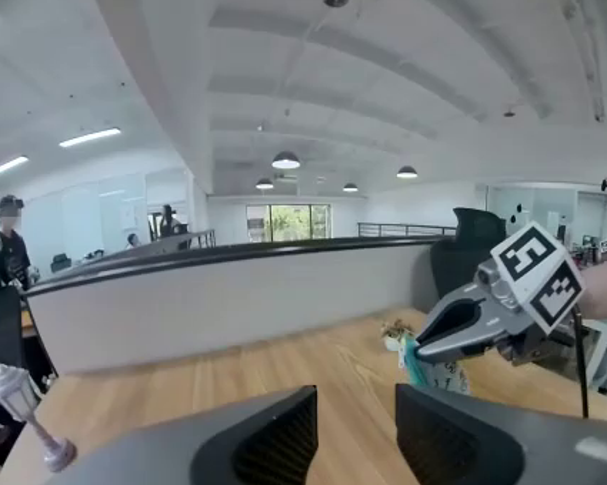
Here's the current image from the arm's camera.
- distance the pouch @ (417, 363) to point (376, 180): 707 cm
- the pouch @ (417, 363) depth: 19 cm
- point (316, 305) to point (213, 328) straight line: 31 cm
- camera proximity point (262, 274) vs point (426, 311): point (262, 274)
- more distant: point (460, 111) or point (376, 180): point (376, 180)
